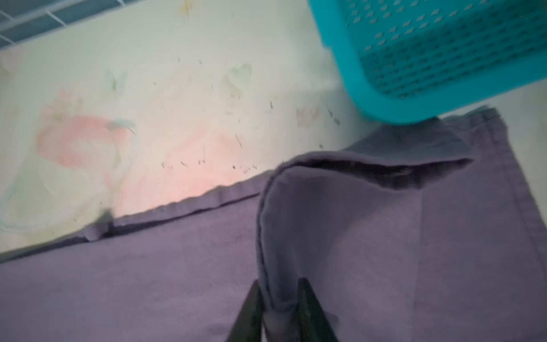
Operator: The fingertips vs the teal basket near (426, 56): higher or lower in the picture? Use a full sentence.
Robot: The fingertips are lower in the picture.
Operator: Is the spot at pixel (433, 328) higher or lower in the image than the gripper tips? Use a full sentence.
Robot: In the image, the spot at pixel (433, 328) appears lower than the gripper tips.
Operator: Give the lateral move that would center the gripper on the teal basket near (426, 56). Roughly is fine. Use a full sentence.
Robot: The TCP must translate sideways to align with the teal basket near (426, 56), by 17 cm right.
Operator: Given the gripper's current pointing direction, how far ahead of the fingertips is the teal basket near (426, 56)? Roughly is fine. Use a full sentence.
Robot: The gripper's remaining advance to be level with the teal basket near (426, 56) is 19 cm.
